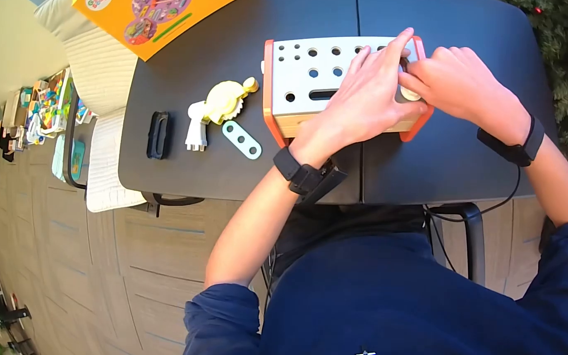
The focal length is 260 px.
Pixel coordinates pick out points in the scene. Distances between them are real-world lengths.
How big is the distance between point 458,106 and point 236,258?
1.021 feet

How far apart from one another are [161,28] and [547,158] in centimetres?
78.6

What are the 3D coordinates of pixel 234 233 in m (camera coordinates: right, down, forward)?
(-0.060, 0.068, 0.299)

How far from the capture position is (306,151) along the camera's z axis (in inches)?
11.04

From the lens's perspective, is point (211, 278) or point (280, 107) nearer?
point (211, 278)

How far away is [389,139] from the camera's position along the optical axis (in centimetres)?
46.4

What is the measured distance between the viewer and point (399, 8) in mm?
462

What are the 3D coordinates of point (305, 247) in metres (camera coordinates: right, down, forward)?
(0.045, 0.157, 0.557)

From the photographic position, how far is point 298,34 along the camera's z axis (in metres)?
0.499

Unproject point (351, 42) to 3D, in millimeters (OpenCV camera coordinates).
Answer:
(98, -206, 338)

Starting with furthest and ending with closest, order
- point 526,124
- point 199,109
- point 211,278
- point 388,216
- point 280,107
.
point 388,216, point 199,109, point 280,107, point 211,278, point 526,124

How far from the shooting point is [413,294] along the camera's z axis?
1.024ft

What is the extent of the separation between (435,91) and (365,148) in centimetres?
23.7

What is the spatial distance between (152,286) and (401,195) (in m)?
1.484

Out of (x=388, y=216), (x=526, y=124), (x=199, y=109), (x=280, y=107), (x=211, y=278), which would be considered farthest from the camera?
(x=388, y=216)

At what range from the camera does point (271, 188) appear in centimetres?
29.1

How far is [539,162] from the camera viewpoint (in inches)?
7.04

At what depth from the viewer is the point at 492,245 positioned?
1.031 m

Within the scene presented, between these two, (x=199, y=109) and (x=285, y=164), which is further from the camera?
(x=199, y=109)

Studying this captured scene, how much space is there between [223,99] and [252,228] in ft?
0.994

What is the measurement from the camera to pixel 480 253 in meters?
0.410

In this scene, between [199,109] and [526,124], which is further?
[199,109]

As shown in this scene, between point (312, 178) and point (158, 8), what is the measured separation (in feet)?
1.750
